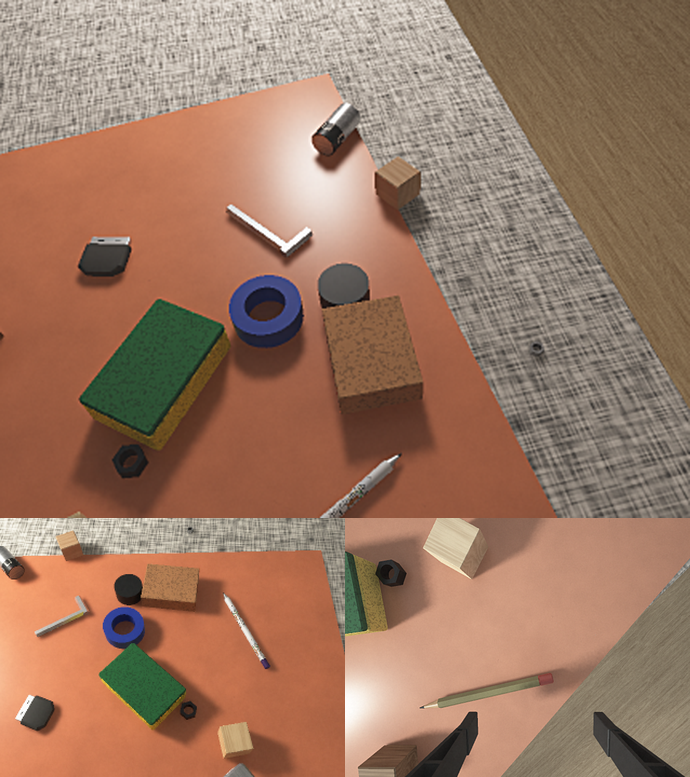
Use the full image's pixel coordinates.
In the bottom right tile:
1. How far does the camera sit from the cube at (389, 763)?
16.5 cm
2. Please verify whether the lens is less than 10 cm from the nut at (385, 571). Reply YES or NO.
NO
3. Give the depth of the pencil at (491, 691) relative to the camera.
17.4 cm
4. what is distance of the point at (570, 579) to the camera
17.0 cm
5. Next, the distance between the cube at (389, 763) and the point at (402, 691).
6.0 cm
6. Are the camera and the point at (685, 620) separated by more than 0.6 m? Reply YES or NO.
YES
